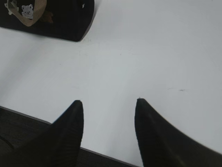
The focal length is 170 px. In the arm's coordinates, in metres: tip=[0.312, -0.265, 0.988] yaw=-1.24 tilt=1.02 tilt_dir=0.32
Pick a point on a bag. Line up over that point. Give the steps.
Bag: pixel (69, 17)
Spot straight below the gripper: (106, 162)
Gap right in the picture ≈ -0.084 m
Gap up in the picture ≈ 0.293 m
Picture right, in the arm's axes = (cos(yaw), sin(yaw)) = (cos(-1.24), sin(-1.24)) = (0.325, -0.946)
Picture up, in the arm's axes = (-sin(yaw), cos(yaw)) = (0.946, 0.325)
Move = gap right × picture right + gap up × picture up = -0.084 × (0.325, -0.946) + 0.293 × (0.946, 0.325) = (0.250, 0.175) m
Target = tip + move = (0.312, -0.265) + (0.250, 0.175) = (0.562, -0.090) m
Length of the move = √(0.250² + 0.175²) = 0.305 m
Lined up already (within 0.02 m)? 0.305 ≥ 0.02, so no
